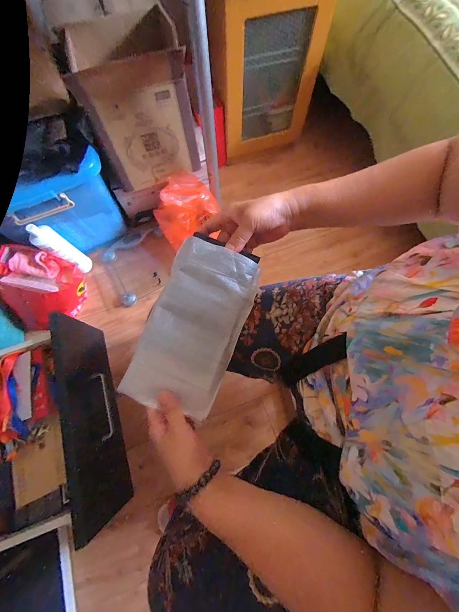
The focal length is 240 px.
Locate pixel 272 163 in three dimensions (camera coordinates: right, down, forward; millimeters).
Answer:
(208, -680, 1140)

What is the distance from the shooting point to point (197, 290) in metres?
0.332

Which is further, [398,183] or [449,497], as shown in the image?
[398,183]

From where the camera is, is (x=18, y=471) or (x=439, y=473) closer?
(x=439, y=473)

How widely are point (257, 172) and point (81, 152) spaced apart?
774 millimetres

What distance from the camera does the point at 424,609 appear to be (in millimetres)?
216

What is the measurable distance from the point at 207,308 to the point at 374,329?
20.0 cm

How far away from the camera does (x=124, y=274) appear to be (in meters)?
0.939

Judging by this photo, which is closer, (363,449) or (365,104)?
(363,449)

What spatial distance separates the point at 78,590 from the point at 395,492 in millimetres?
869

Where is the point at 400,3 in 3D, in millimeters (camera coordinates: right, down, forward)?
(511, -904, 711)

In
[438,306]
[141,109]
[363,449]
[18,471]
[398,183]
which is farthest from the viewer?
[141,109]

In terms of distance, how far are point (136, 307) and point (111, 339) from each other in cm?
14.1

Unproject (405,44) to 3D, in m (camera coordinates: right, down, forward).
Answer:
(0.510, -0.756, 0.690)

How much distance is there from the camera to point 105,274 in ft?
3.118

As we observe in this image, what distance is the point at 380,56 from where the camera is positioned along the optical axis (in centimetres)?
72.6

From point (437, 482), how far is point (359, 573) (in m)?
0.151

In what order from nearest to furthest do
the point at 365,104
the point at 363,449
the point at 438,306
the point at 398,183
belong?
the point at 438,306 < the point at 363,449 < the point at 398,183 < the point at 365,104

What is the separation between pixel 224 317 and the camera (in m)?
0.337

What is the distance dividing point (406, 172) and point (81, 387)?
2.132 ft

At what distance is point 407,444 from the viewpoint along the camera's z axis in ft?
0.659

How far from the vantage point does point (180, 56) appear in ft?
1.916

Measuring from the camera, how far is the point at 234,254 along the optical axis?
330 mm
